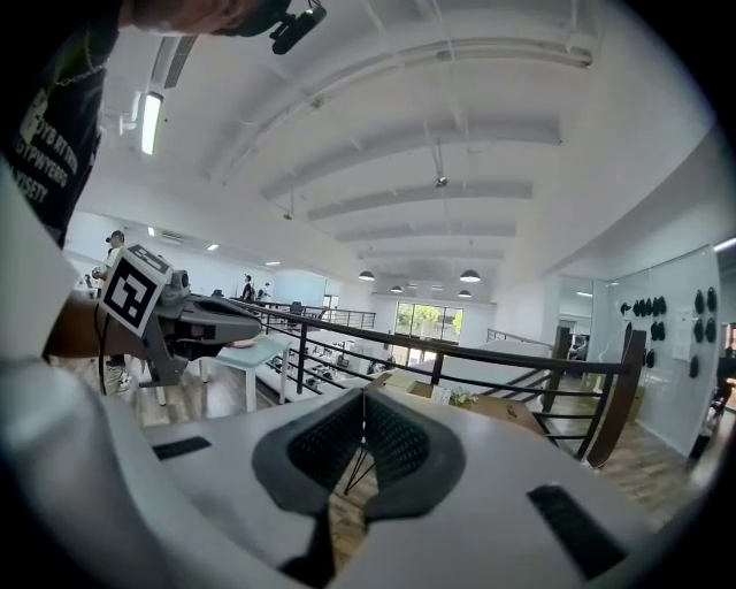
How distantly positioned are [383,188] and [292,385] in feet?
12.864

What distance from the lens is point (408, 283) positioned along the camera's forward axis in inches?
251.04

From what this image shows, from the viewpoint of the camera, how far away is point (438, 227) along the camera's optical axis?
447.5 centimetres

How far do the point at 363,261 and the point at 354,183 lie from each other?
11.130ft

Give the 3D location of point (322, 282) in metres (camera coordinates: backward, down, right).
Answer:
(-5.629, -0.585, -1.510)

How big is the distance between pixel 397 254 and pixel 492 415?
5.870m

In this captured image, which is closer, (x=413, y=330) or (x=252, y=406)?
(x=252, y=406)

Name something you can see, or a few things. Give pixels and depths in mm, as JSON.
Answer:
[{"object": "card stand", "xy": [443, 394], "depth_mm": 752}]

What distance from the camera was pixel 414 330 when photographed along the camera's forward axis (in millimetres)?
6362

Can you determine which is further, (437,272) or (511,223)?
(437,272)

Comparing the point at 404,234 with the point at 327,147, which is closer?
the point at 327,147

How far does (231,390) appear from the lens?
5.438 feet

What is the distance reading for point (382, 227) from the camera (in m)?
5.005

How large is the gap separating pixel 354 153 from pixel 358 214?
6.886 feet

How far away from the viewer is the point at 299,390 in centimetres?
177.8

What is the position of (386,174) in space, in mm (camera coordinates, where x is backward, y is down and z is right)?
(-2886, -2405, 359)

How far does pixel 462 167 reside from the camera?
7.651 ft

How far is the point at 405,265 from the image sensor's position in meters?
6.485
